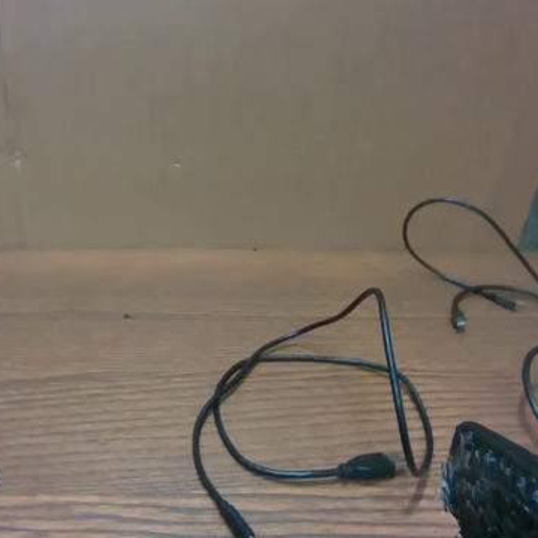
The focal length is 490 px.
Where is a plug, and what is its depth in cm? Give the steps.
Location: (369, 465)
Edges: (338, 466), (398, 466)
Apparent span = 398 - 338 = 60 px
Actual span: about 3.9 cm
Depth = focal length * actual span / apparent span = 490 * 3.9 / 60 = 31.9 cm
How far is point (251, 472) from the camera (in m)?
0.312
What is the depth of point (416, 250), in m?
0.652
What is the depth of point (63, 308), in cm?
49.0
